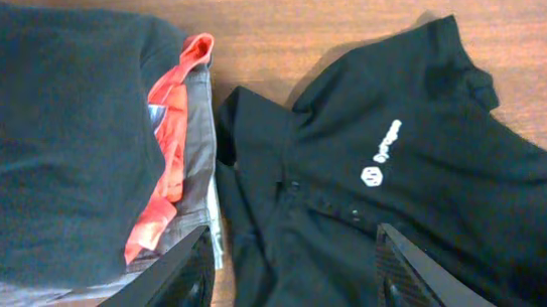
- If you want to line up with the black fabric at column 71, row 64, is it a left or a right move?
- Left.
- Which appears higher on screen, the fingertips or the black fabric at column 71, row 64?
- The black fabric at column 71, row 64.
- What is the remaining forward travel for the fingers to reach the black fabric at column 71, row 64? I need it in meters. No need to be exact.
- 0.22 m.
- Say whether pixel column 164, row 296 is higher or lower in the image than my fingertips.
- Lower.
